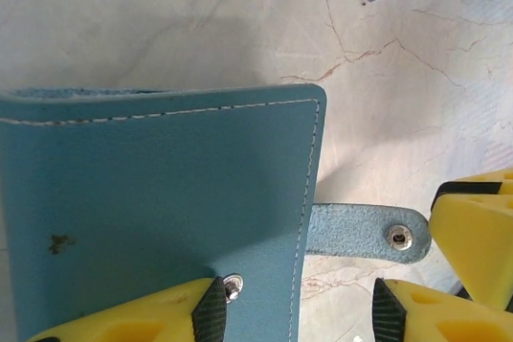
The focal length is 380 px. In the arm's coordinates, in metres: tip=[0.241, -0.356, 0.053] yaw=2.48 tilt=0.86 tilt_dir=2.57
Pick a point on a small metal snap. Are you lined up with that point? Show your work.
Small metal snap: pixel (400, 237)
Going straight down, the gripper lands at: (254, 271)
Offset right in the picture: about 0.055 m
Offset up in the picture: about -0.010 m (measured in the arm's xy plane; from this camera angle, the point appears above the landing spot)
Picture right, in the arm's axes = (cos(yaw), sin(yaw)) = (cos(2.48), sin(2.48)) = (-0.789, 0.614)
Picture up, in the arm's axes = (-sin(yaw), cos(yaw)) = (-0.614, -0.789)
Move = offset right * picture right + offset up * picture up = 0.055 * (-0.789, 0.614) + (-0.010) * (-0.614, -0.789) = (-0.037, 0.042) m
Target = tip + move = (0.241, -0.356) + (-0.037, 0.042) = (0.204, -0.314) m
Length of the move = sqrt((-0.037)^2 + 0.042^2) = 0.056 m
Lined up (within 0.02 m)? 0.056 >= 0.02, so no
